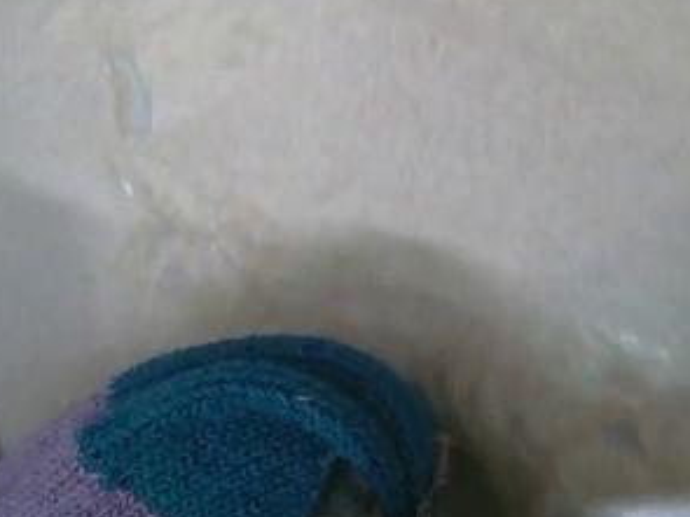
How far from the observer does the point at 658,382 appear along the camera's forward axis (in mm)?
81

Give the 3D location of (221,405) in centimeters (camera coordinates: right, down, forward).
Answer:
(-1.2, 1.4, 9.3)

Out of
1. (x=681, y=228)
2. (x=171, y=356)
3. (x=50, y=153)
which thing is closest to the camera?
(x=681, y=228)

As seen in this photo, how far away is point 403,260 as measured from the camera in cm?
10.0

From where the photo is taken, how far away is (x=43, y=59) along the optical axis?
0.483 ft

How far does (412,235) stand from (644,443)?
0.104ft

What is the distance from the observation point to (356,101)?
102 mm

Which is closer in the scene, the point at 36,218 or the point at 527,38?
the point at 527,38

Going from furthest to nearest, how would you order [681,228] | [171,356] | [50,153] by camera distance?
[50,153] > [171,356] > [681,228]

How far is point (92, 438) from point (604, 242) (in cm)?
5.5

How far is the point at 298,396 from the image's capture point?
0.289ft

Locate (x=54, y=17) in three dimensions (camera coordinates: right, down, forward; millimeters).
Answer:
(-45, -38, 143)

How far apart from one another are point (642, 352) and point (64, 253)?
0.098 m

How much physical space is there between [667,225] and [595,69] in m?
0.016

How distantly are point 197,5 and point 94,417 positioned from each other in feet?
0.176

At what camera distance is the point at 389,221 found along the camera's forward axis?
0.331 feet

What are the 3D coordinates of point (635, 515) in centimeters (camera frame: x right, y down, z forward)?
(2.7, 2.3, 8.5)

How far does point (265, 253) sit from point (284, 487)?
32 millimetres

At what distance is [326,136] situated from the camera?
10.6 centimetres

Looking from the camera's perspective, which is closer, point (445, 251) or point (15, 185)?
point (445, 251)

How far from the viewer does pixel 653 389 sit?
0.269 feet

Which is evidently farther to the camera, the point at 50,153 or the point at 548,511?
the point at 50,153

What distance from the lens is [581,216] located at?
8.5cm
